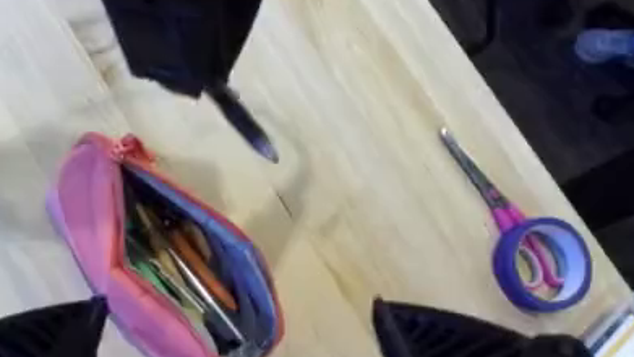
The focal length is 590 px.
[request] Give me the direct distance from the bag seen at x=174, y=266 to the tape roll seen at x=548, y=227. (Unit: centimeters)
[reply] 39.8 cm
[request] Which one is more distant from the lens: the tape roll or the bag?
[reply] the tape roll
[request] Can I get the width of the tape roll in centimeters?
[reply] 10.1 cm
